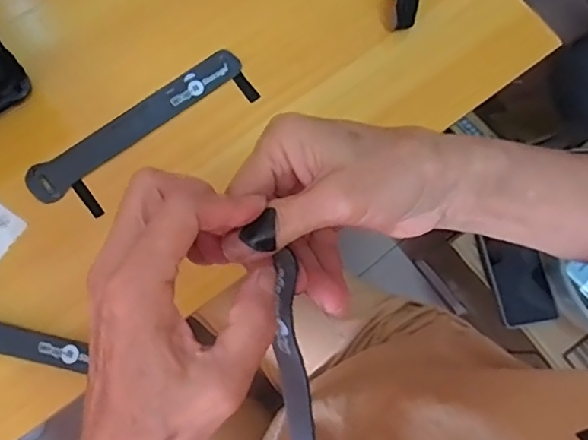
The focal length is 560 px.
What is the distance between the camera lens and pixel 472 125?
0.966 meters

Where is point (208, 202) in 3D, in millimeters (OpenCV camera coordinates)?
(-35, -7, 221)

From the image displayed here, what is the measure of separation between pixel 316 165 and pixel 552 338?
660 millimetres

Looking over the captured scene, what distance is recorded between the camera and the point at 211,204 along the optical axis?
0.221 metres

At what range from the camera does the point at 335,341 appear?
50.1cm

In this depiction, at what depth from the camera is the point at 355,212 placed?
23.3 centimetres

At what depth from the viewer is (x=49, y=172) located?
0.432 metres

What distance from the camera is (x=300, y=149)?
0.247 meters

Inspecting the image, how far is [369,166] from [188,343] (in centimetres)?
10.2

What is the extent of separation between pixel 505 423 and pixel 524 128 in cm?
82.8

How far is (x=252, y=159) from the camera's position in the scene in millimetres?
254

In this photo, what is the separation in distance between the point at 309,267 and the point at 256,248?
0.108ft

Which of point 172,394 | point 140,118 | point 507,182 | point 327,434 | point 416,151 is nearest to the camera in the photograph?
point 172,394

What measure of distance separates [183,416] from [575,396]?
0.616 ft

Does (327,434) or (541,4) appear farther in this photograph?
(541,4)

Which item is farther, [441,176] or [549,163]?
[549,163]

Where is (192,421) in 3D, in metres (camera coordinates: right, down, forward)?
(-0.038, 0.074, 0.203)

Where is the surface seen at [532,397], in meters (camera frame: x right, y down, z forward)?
(0.116, 0.088, 0.290)

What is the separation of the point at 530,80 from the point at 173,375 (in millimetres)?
970

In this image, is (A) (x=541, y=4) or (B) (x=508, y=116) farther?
(A) (x=541, y=4)

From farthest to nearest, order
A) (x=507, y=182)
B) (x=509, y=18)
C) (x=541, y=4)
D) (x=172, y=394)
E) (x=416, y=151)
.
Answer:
(x=541, y=4) > (x=509, y=18) > (x=507, y=182) > (x=416, y=151) > (x=172, y=394)

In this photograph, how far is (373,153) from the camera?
0.239 m

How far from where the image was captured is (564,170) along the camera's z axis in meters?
0.287
